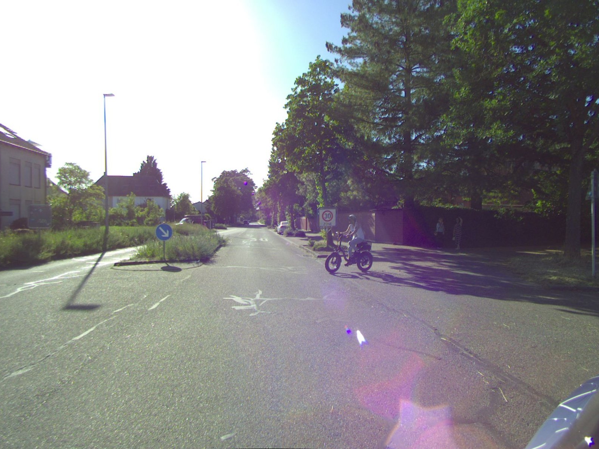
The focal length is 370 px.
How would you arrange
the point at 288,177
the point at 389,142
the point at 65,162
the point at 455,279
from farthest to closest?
the point at 288,177, the point at 65,162, the point at 389,142, the point at 455,279

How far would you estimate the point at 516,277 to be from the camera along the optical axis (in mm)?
10642

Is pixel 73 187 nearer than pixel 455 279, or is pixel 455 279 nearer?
pixel 455 279

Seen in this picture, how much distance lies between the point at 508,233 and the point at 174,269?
21.5 m

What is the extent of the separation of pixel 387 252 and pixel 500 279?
659 centimetres

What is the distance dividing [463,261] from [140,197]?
238 ft

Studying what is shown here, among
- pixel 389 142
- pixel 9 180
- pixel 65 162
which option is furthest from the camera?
pixel 65 162

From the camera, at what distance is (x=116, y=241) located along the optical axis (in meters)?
20.0

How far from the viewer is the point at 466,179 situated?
697 inches

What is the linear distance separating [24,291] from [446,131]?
1324cm

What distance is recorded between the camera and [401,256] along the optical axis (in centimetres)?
1531

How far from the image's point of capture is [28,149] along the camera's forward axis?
85.7 feet

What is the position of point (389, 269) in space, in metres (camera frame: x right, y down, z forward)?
(2.79, 1.36, 11.87)

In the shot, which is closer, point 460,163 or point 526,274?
point 526,274

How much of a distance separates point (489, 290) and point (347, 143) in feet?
38.5

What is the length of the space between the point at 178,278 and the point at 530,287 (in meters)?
8.38

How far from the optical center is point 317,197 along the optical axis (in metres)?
22.5

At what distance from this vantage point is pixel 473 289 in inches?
344

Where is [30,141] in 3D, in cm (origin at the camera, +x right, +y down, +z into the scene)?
(-2226, -657, 2921)

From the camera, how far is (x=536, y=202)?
28.2 meters

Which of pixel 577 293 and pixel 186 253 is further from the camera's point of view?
pixel 186 253

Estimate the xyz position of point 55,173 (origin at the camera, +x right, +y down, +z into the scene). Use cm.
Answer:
(-1957, -397, 2851)

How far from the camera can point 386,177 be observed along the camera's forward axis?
62.5 ft
